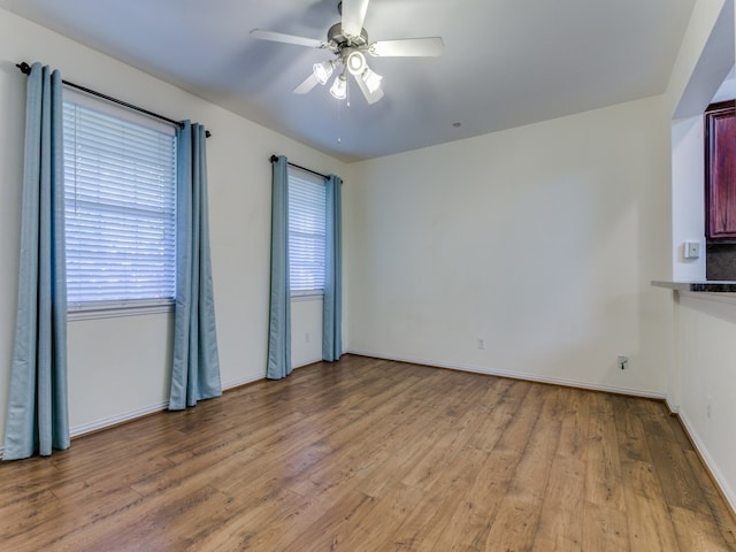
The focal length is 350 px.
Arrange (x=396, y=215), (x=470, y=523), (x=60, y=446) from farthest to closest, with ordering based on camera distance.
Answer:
1. (x=396, y=215)
2. (x=60, y=446)
3. (x=470, y=523)

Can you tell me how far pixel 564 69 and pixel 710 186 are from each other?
1.39 meters

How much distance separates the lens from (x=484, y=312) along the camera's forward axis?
3.99m

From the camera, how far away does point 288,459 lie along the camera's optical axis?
219cm

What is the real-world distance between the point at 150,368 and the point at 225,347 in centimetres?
68

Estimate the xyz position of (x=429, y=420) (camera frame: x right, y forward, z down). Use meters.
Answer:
(0.48, 2.79, 1.13)

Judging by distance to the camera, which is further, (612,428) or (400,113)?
(400,113)

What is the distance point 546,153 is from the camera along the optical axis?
362cm

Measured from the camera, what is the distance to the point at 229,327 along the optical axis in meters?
3.44

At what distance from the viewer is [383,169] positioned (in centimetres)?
474

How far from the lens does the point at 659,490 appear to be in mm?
1866

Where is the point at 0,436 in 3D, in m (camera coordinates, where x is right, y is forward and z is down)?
(-2.18, 2.10, 0.95)

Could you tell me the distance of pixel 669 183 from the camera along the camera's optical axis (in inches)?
112

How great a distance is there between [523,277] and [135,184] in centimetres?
367

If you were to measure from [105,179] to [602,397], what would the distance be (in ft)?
14.7

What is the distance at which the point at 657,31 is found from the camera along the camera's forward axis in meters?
2.26

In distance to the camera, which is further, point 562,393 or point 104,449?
point 562,393

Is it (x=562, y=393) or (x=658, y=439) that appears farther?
(x=562, y=393)

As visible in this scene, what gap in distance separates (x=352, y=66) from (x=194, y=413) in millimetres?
2809

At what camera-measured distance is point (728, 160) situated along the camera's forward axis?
8.57 ft

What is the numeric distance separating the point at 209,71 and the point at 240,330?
7.47 feet

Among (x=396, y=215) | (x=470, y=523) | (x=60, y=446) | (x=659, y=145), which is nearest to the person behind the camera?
(x=470, y=523)

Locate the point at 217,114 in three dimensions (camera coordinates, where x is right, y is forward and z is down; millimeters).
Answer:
(-1404, 3314, -1512)
